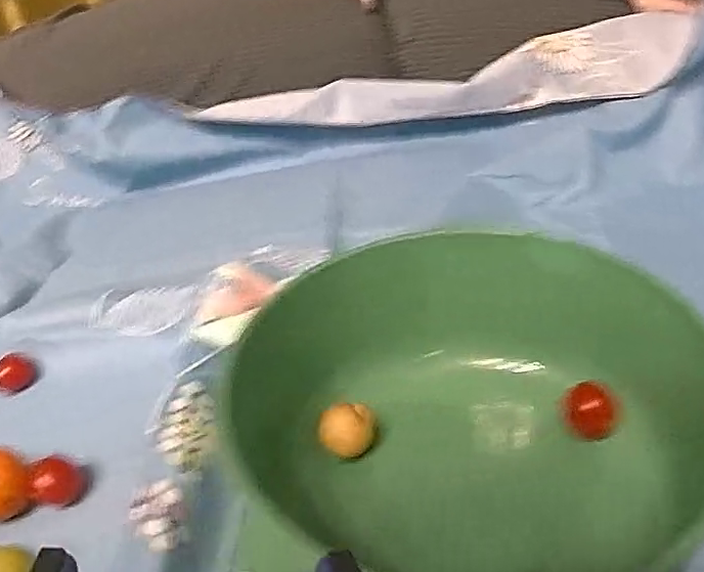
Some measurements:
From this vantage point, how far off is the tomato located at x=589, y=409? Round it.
It's roughly 27 centimeters from the lens.
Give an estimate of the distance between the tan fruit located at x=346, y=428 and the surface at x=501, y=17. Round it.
It's about 49 centimeters.
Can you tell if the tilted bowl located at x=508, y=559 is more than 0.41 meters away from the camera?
no
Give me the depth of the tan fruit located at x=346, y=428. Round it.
Estimated at 28 centimeters.
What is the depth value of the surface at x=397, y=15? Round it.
It's 62 centimeters away.
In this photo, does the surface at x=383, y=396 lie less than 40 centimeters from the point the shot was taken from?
yes
